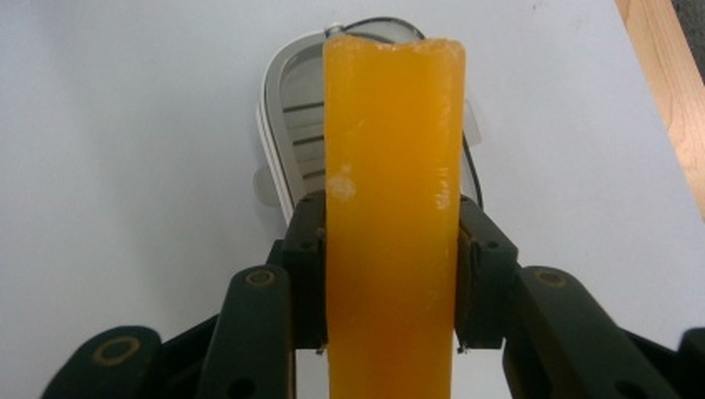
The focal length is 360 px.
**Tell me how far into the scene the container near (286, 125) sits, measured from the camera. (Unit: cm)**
About 16.3cm.

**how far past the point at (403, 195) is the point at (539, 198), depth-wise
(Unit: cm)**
Just about 14.7cm.

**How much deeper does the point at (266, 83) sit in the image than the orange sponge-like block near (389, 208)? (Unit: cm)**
It's 8.0cm deeper.

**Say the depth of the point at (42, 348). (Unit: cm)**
19.5cm or so.

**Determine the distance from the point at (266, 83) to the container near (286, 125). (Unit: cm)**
Around 2.0cm.

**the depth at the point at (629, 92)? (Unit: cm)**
It's about 23.3cm away.

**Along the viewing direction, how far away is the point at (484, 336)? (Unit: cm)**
I'd say 7.9cm.

